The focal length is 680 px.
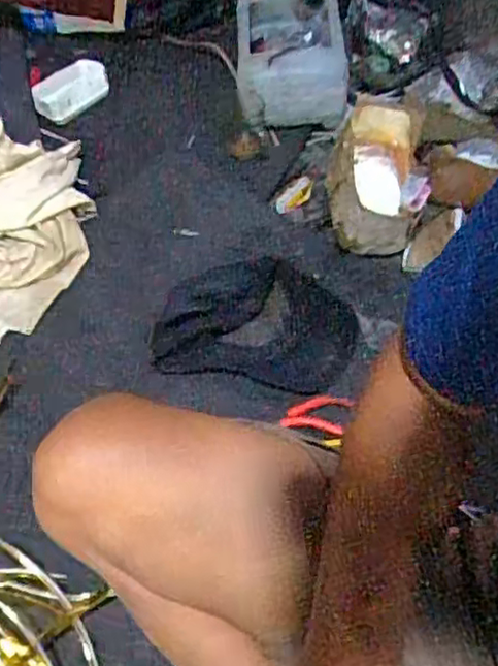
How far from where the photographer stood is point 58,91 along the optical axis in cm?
116.7

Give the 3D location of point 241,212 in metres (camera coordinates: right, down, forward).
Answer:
(-0.012, -0.198, 1.114)

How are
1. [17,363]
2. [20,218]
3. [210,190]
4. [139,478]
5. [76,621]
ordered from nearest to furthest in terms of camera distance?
[139,478], [76,621], [17,363], [20,218], [210,190]

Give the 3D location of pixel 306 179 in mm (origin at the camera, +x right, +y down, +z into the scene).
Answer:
(91, -241, 1060)

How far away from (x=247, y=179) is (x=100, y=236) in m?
0.252

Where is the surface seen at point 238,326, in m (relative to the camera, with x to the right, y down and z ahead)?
(-0.014, -0.008, 0.909)

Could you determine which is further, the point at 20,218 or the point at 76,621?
the point at 20,218

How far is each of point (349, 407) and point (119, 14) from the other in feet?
3.105

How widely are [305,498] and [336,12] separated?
93.3 cm

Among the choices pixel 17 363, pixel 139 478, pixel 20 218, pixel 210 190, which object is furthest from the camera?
pixel 210 190

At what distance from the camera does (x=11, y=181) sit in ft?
3.215

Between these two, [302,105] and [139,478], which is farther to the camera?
[302,105]

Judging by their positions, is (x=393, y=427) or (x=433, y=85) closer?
(x=393, y=427)

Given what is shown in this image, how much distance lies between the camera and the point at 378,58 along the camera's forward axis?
1.130 meters

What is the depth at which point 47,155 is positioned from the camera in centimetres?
100.9

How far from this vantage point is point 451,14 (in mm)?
1076

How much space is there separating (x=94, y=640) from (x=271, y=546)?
1.084 feet

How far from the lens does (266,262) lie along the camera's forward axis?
3.113 ft

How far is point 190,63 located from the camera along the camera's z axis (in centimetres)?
126.0

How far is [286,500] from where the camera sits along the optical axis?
0.442m

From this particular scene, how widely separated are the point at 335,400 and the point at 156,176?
0.479 m

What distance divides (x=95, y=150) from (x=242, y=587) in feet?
2.700

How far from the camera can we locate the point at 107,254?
103.1cm
